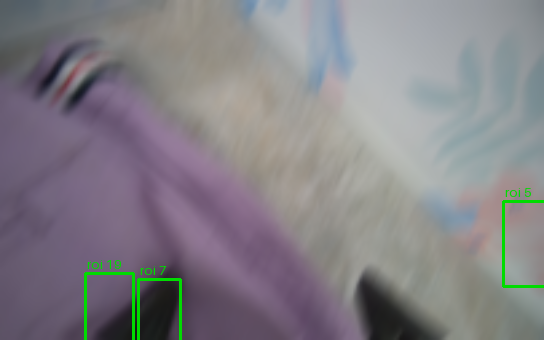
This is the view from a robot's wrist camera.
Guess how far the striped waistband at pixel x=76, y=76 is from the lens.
~10.6cm
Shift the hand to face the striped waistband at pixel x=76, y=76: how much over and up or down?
Left 10.7cm, up 8.5cm
